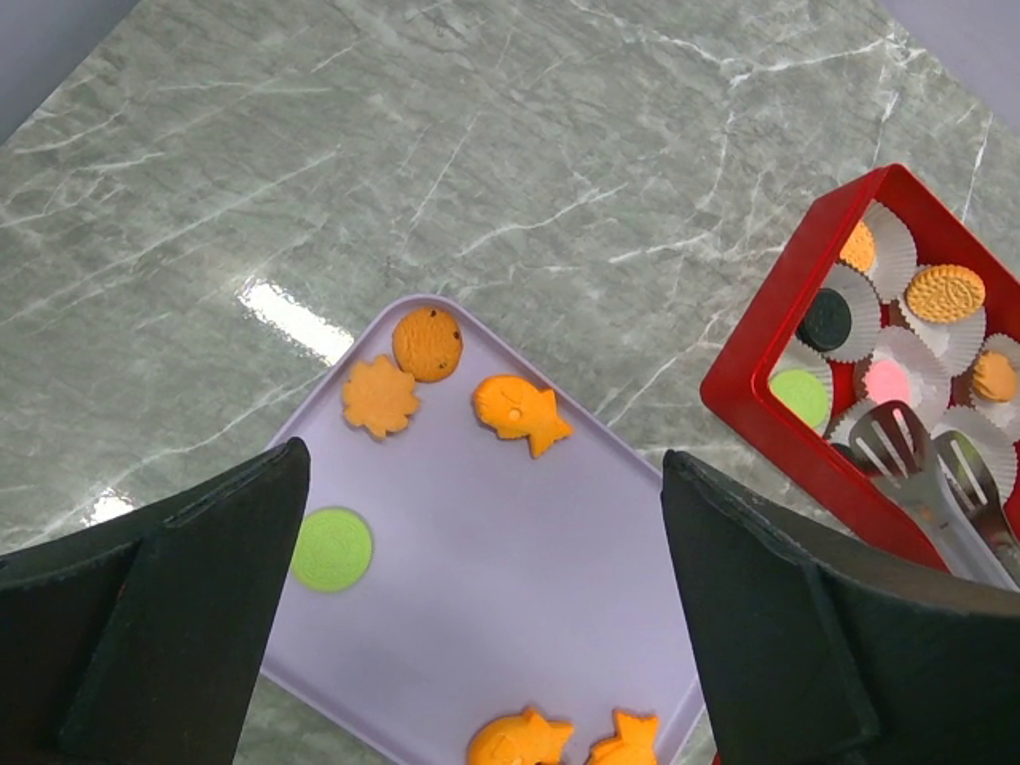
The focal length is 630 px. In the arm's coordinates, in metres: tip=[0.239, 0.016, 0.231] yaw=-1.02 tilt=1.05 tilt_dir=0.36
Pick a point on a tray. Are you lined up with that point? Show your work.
Tray: at (518, 585)
Where the gripper would land if it went straight down: (378, 466)
Error right in the image: about 0.085 m
Error up in the image: about -0.070 m
Image right, in the arm's axes = (cos(yaw), sin(yaw)) = (cos(-1.02), sin(-1.02)) = (0.523, -0.852)
Image up, in the arm's axes = (-sin(yaw), cos(yaw)) = (0.852, 0.523)
Move = error right * image right + error up * image up = 0.085 * (0.523, -0.852) + (-0.070) * (0.852, 0.523) = (-0.015, -0.109) m
New position = tip + move = (0.239, 0.016) + (-0.015, -0.109) = (0.224, -0.093) m
Length of the move = sqrt((-0.015)^2 + (-0.109)^2) = 0.110 m
Lined up (within 0.02 m)? 0.110 >= 0.02, so no
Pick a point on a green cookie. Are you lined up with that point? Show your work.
Green cookie: at (330, 561)
Where the gripper would land if it went straight down: (378, 466)
Error right in the image: about -0.024 m
Error up in the image: about -0.052 m
Image right, in the arm's axes = (cos(yaw), sin(yaw)) = (cos(-1.02), sin(-1.02)) = (0.523, -0.852)
Image up, in the arm's axes = (-sin(yaw), cos(yaw)) = (0.852, 0.523)
Move = error right * image right + error up * image up = -0.024 * (0.523, -0.852) + (-0.052) * (0.852, 0.523) = (-0.057, -0.007) m
New position = tip + move = (0.239, 0.016) + (-0.057, -0.007) = (0.182, 0.009) m
Length of the move = sqrt((-0.057)^2 + (-0.007)^2) = 0.057 m
Lined up (within 0.02 m)? 0.057 >= 0.02, so no
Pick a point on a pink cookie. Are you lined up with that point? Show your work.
Pink cookie: at (886, 383)
Where the gripper would land if it went straight down: (378, 466)
Error right in the image: about 0.363 m
Error up in the image: about 0.064 m
Image right, in the arm's axes = (cos(yaw), sin(yaw)) = (cos(-1.02), sin(-1.02)) = (0.523, -0.852)
Image up, in the arm's axes = (-sin(yaw), cos(yaw)) = (0.852, 0.523)
Move = error right * image right + error up * image up = 0.363 * (0.523, -0.852) + 0.064 * (0.852, 0.523) = (0.244, -0.276) m
New position = tip + move = (0.239, 0.016) + (0.244, -0.276) = (0.483, -0.260) m
Length of the move = sqrt(0.244^2 + (-0.276)^2) = 0.368 m
Lined up (within 0.02 m)? 0.368 >= 0.02, so no
